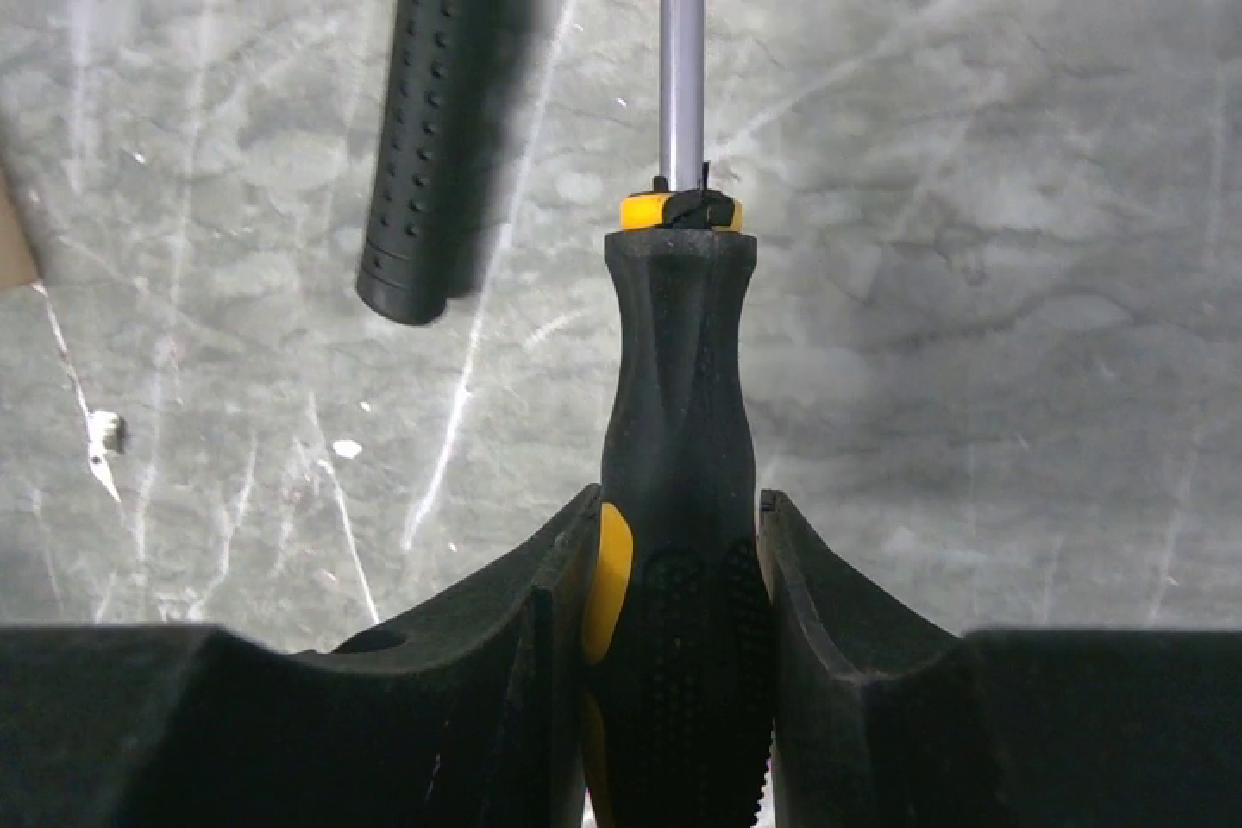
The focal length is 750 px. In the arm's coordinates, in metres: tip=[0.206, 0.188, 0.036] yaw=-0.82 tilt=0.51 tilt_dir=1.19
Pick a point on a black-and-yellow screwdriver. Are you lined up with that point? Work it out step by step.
Black-and-yellow screwdriver: pixel (678, 616)
Where the gripper would land: (719, 445)
Error right in the image ≈ 0.013 m (measured in the arm's xy plane; from this camera angle, the point appears left of the landing spot)
Error up in the image ≈ 0.014 m (measured in the arm's xy plane; from this camera angle, the point appears below the landing spot)
Image right, in the arm's axes = (cos(yaw), sin(yaw)) = (cos(-0.82), sin(-0.82)) = (0.682, -0.731)
Image up, in the arm's axes = (-sin(yaw), cos(yaw)) = (0.731, 0.682)
Move = error right * image right + error up * image up = 0.013 * (0.682, -0.731) + 0.014 * (0.731, 0.682) = (0.019, 0.000) m
Goal = tip + move = (0.206, 0.188) + (0.019, 0.000) = (0.225, 0.188) m
Length of the move = sqrt(0.019^2 + 0.000^2) = 0.019 m
Lined up (within 0.02 m)? 0.019 < 0.02, so yes
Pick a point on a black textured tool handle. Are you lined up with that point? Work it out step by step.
Black textured tool handle: pixel (461, 42)
Where the gripper would land: (719, 445)
Error right in the image ≈ -0.043 m
Error up in the image ≈ 0.084 m
Image right, in the arm's axes = (cos(yaw), sin(yaw)) = (cos(-0.82), sin(-0.82)) = (0.682, -0.731)
Image up, in the arm's axes = (-sin(yaw), cos(yaw)) = (0.731, 0.682)
Move = error right * image right + error up * image up = -0.043 * (0.682, -0.731) + 0.084 * (0.731, 0.682) = (0.032, 0.089) m
Goal = tip + move = (0.206, 0.188) + (0.032, 0.089) = (0.238, 0.277) m
Length of the move = sqrt(0.032^2 + 0.089^2) = 0.095 m
Lined up (within 0.02 m)? 0.095 >= 0.02, so no
